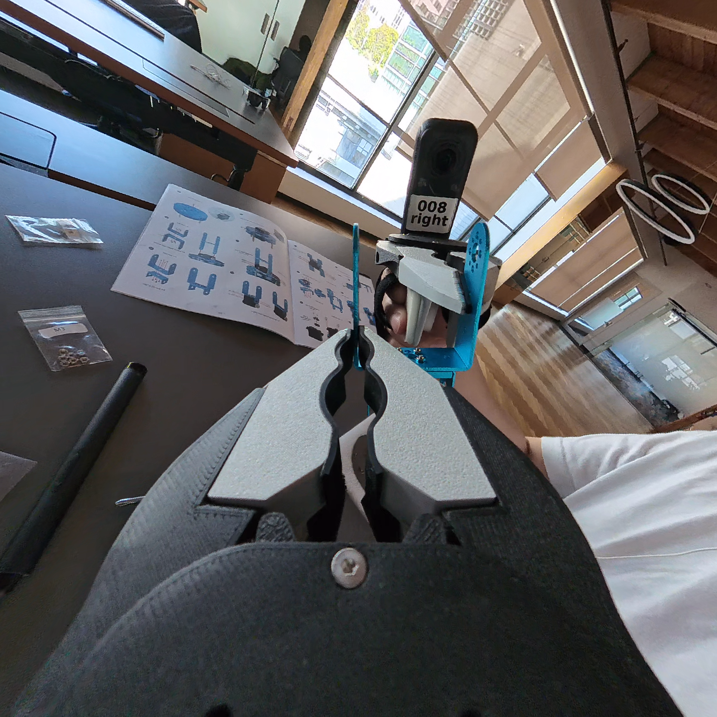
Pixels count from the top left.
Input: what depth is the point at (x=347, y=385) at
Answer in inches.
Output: 16.8
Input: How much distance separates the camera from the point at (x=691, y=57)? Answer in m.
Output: 3.254
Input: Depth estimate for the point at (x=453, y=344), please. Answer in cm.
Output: 18.6
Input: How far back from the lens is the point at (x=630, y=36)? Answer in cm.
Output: 330.7
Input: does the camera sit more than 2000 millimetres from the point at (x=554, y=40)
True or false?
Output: true
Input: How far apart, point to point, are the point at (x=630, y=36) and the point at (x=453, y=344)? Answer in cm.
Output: 555.3
